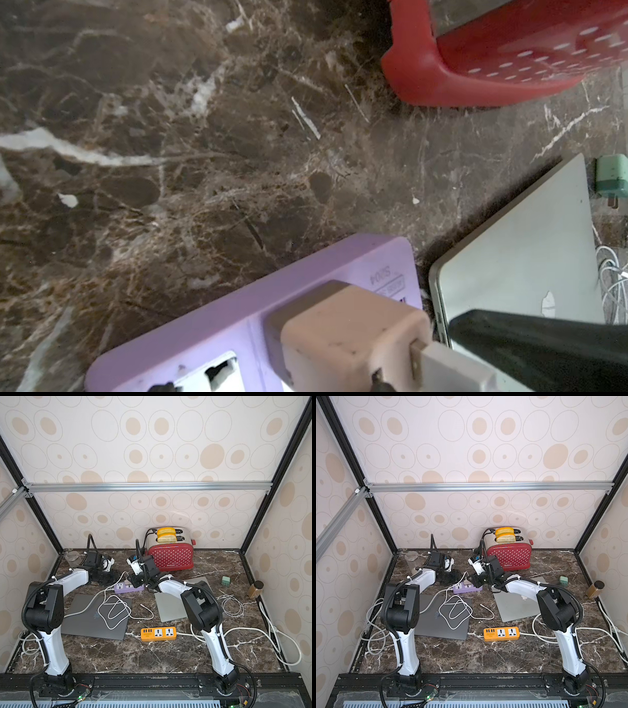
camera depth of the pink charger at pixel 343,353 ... 10.0 centimeters
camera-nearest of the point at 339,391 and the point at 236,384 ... the point at 339,391
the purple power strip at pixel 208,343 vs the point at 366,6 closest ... the purple power strip at pixel 208,343
